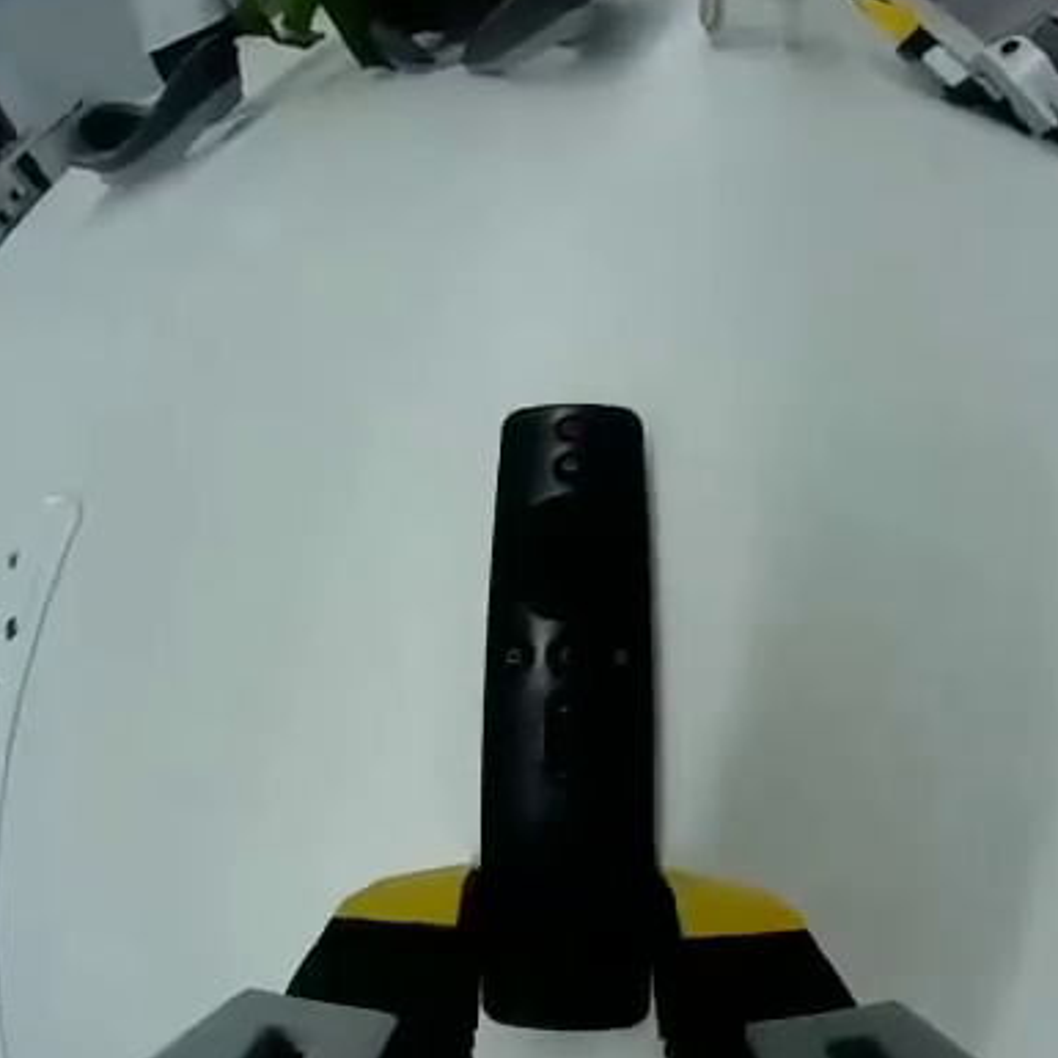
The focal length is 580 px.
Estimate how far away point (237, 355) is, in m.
0.186
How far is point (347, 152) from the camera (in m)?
0.237
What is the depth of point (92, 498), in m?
0.171
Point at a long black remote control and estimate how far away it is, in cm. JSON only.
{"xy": [564, 894], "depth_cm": 10.0}
